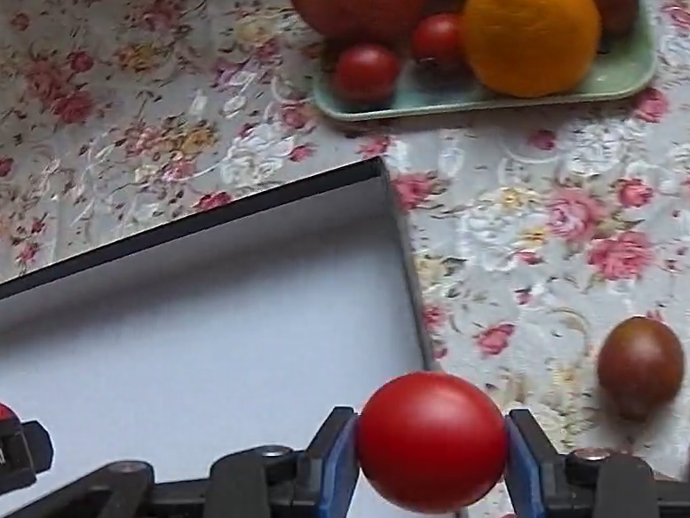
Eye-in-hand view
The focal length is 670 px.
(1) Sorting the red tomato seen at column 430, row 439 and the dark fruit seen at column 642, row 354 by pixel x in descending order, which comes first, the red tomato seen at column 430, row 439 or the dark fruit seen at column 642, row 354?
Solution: the dark fruit
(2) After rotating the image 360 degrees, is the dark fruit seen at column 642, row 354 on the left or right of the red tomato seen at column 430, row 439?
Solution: right
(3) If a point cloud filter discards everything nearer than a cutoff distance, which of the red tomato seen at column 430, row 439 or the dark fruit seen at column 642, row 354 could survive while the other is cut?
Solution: the dark fruit
